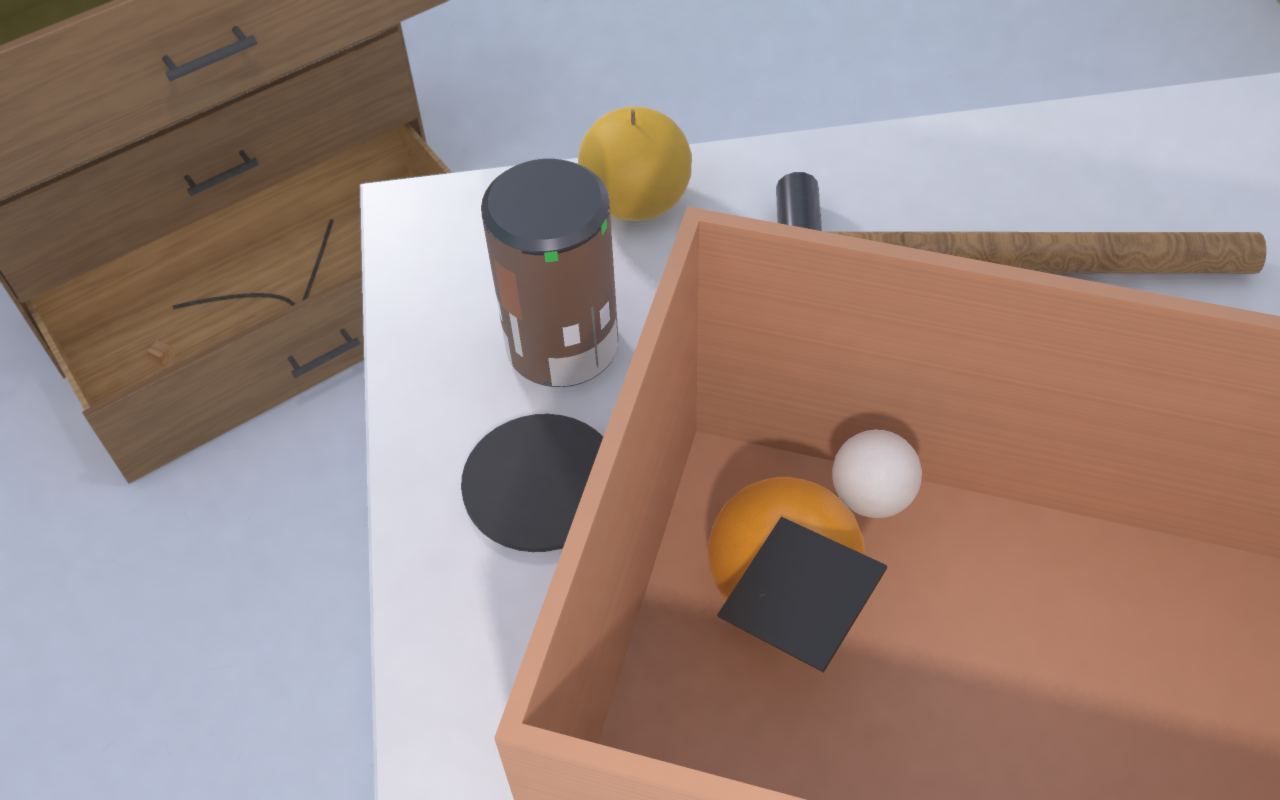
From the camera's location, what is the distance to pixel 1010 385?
0.61 m

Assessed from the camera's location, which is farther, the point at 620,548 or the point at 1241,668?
the point at 1241,668

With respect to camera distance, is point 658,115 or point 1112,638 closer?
point 1112,638

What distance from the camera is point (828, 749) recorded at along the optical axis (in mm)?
605

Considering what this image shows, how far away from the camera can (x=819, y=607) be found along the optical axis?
0.56m

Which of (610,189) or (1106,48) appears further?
(1106,48)

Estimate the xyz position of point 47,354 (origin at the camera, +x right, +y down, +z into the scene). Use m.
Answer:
(-0.887, -0.068, 1.924)

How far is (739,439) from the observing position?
0.71 metres

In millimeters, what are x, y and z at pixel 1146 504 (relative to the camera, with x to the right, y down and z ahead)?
(257, 53, 653)

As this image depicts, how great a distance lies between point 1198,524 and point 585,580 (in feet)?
1.12

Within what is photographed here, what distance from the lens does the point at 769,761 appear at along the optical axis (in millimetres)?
602

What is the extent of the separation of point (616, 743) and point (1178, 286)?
436mm

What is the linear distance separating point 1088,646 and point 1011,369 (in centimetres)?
14.7

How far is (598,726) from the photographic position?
1.970 feet

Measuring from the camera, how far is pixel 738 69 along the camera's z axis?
2260 mm

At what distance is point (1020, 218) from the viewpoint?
0.81m

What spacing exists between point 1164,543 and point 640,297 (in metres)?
0.32
